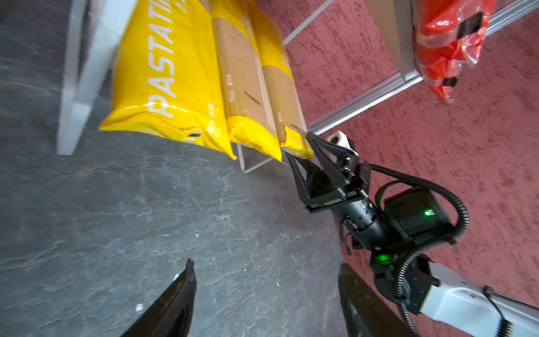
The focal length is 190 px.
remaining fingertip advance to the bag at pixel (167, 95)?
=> I'd say 6.3 cm.
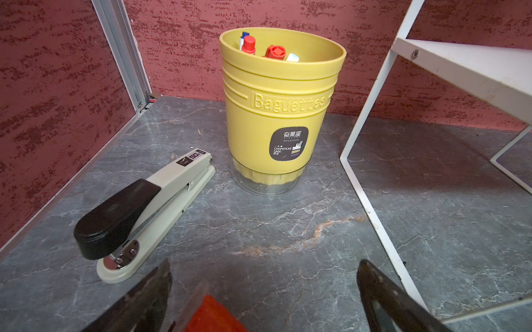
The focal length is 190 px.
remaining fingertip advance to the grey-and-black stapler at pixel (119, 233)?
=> I'd say 4.8 cm.
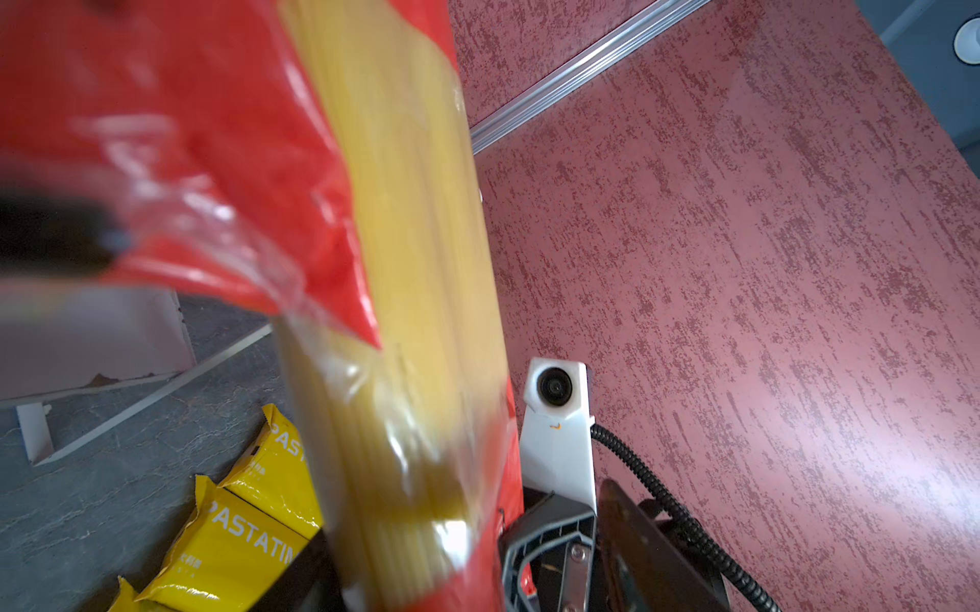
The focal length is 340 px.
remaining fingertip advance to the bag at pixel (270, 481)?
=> I'd say 17.9 cm.
